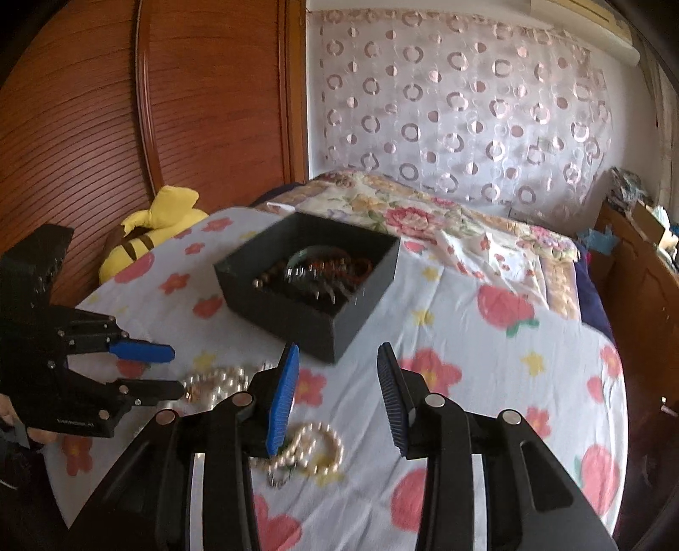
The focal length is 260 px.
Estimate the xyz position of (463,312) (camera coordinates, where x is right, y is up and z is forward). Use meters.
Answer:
(0.127, -0.027, 0.245)

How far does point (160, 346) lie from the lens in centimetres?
18.0

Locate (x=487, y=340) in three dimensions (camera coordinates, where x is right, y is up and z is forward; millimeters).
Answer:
(141, -52, 215)

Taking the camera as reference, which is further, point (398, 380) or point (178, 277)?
point (178, 277)

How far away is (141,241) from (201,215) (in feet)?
0.645

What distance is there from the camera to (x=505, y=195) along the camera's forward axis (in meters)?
1.544

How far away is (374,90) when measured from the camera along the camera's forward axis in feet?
5.057

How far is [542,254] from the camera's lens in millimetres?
816

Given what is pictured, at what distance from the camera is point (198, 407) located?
167 millimetres

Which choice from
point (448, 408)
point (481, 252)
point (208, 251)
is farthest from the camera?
point (481, 252)

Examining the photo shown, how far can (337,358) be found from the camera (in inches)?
7.88

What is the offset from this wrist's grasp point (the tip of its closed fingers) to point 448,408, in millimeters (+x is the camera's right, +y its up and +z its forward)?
(33, -2, -59)

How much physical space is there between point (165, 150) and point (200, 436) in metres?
0.925

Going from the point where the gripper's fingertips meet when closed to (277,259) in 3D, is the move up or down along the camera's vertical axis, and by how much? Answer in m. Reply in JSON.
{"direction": "up", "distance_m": 0.066}

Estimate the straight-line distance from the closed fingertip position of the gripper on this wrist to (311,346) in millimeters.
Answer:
75

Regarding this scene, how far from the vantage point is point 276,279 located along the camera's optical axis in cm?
27.1

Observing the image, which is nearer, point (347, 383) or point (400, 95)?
point (347, 383)

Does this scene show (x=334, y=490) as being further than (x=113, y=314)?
No

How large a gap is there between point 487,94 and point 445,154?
58.7cm

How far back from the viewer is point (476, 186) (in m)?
1.630

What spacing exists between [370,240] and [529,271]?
795 mm

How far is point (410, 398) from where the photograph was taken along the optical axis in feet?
0.259

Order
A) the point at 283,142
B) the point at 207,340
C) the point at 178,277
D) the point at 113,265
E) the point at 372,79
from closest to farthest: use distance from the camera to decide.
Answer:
the point at 207,340 → the point at 178,277 → the point at 113,265 → the point at 283,142 → the point at 372,79

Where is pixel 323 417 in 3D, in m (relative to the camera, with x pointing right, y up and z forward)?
(-0.010, -0.093, 0.169)

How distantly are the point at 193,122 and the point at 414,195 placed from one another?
40.99 inches

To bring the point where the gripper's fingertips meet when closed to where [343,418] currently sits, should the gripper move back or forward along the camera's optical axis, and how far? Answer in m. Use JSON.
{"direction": "forward", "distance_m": 0.039}

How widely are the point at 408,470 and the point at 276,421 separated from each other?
0.120 m
